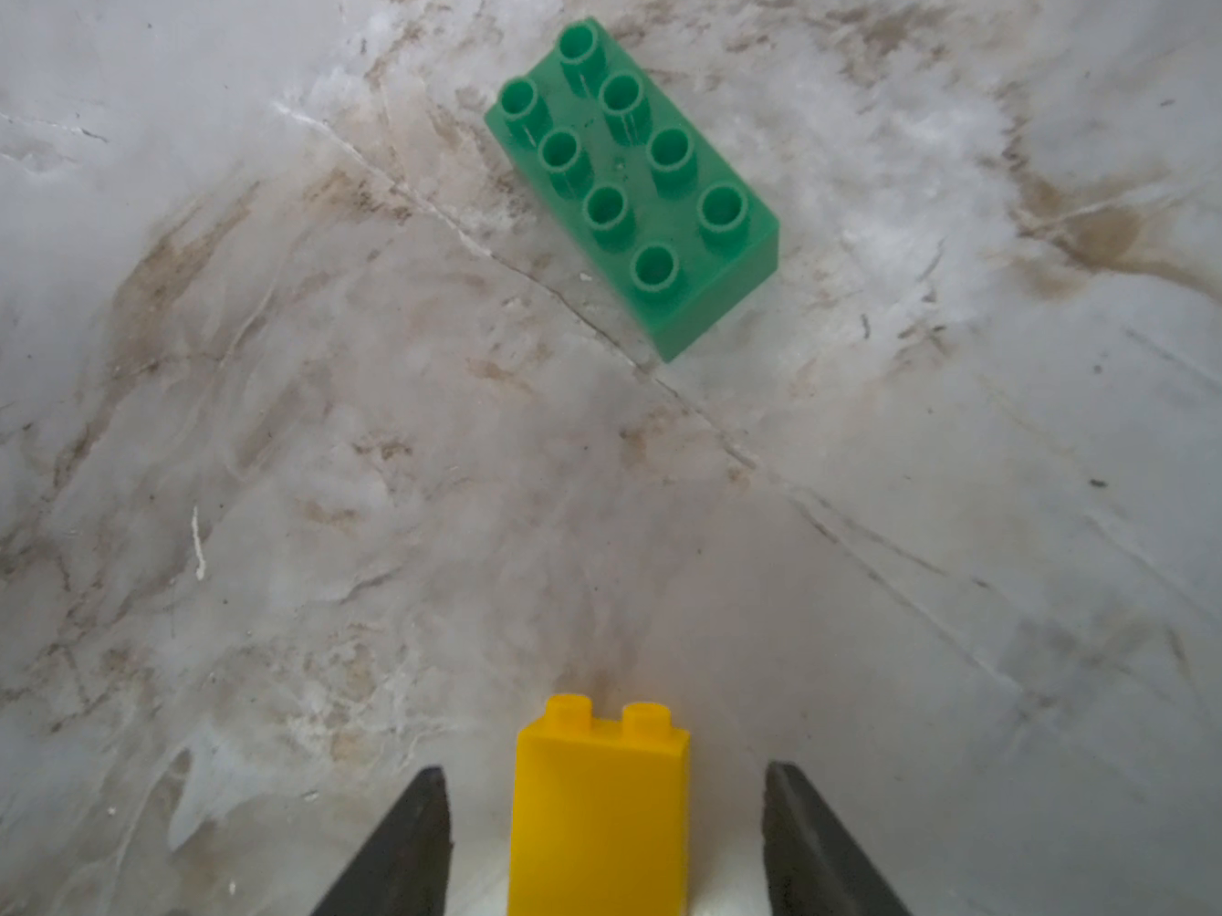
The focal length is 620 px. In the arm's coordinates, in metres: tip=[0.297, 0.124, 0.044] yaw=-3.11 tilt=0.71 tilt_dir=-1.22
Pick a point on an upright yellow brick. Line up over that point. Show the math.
Upright yellow brick: pixel (600, 856)
Where the gripper would land: (638, 770)
Gap right in the image: about -0.007 m
Gap up in the image: about -0.015 m
Image right, in the arm's axes = (cos(yaw), sin(yaw)) = (cos(-3.11), sin(-3.11)) = (-1.000, -0.032)
Image up, in the arm's axes = (-sin(yaw), cos(yaw)) = (0.032, -1.000)
Move = gap right * image right + gap up * image up = -0.007 * (-1.000, -0.032) + (-0.015) * (0.032, -1.000) = (0.007, 0.015) m
Goal = tip + move = (0.297, 0.124) + (0.007, 0.015) = (0.304, 0.139) m
Distance to move = sqrt(0.007^2 + 0.015^2) = 0.017 m
Lined up before the move (within 0.02 m)? 0.017 < 0.02, so yes
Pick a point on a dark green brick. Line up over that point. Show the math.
Dark green brick: pixel (640, 185)
Where the gripper would land: (638, 770)
Gap right in the image: about 0.002 m
Gap up in the image: about 0.104 m
Image right, in the arm's axes = (cos(yaw), sin(yaw)) = (cos(-3.11), sin(-3.11)) = (-1.000, -0.032)
Image up, in the arm's axes = (-sin(yaw), cos(yaw)) = (0.032, -1.000)
Move = gap right * image right + gap up * image up = 0.002 * (-1.000, -0.032) + 0.104 * (0.032, -1.000) = (0.001, -0.104) m
Goal = tip + move = (0.297, 0.124) + (0.001, -0.104) = (0.298, 0.020) m
Distance to move = sqrt(0.001^2 + (-0.104)^2) = 0.104 m
Lined up before the move (within 0.02 m)? 0.104 >= 0.02, so no
